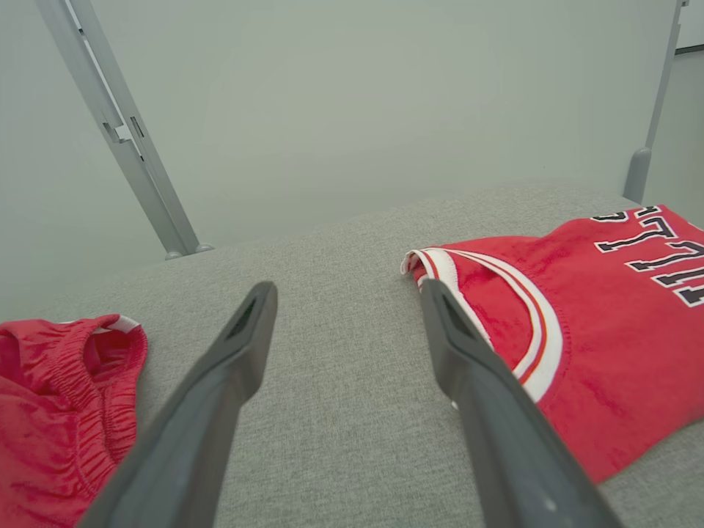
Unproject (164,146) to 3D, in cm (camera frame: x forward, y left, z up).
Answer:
(63.5, 34.1, 21.4)

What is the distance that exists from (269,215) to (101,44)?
1.286 ft

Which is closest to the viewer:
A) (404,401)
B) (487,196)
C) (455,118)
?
(404,401)

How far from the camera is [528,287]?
24.4 centimetres

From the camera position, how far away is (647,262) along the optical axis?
0.243 meters

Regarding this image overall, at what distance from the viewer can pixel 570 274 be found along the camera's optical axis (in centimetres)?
24.6

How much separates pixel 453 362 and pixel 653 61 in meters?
0.904

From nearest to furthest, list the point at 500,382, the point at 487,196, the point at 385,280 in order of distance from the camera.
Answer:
the point at 500,382 → the point at 385,280 → the point at 487,196

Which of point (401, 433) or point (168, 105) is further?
point (168, 105)

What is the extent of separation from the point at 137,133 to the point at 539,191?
64.6 centimetres

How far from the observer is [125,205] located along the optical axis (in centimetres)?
68.1

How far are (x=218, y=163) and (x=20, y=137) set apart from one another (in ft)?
1.133

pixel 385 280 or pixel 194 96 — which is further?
pixel 194 96

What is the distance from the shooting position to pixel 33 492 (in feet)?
0.535

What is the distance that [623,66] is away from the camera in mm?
677

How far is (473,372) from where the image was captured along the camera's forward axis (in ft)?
0.258

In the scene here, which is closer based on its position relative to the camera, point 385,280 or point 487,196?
point 385,280

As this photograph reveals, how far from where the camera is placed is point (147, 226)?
0.710 m

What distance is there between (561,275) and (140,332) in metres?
0.315

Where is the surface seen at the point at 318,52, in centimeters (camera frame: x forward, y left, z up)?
(59.5, 5.6, 35.4)

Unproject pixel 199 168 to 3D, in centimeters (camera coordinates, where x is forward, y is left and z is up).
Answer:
(66.5, 28.9, 18.0)

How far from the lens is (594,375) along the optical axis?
7.52 inches

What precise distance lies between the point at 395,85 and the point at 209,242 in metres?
0.476
